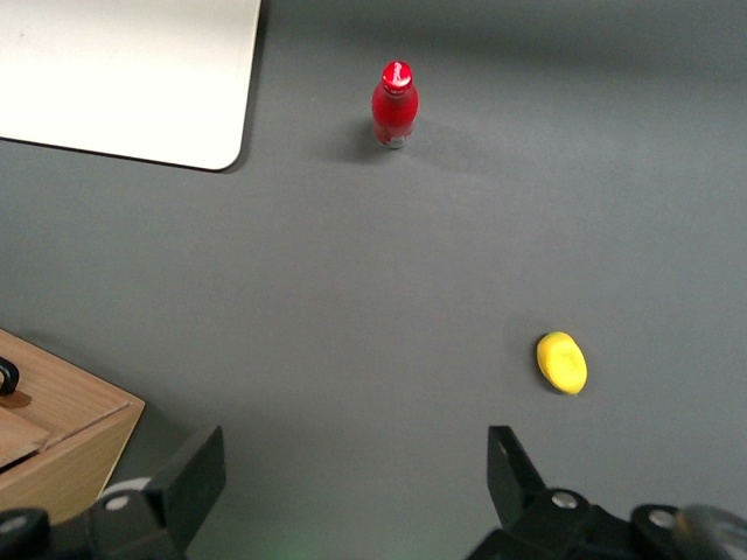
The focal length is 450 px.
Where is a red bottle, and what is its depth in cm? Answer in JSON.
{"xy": [395, 104], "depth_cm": 47.1}
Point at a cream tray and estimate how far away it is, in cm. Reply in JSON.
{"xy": [127, 70], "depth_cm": 59.4}
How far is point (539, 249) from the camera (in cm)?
61.3
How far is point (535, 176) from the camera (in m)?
0.61
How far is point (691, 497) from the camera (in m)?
0.64
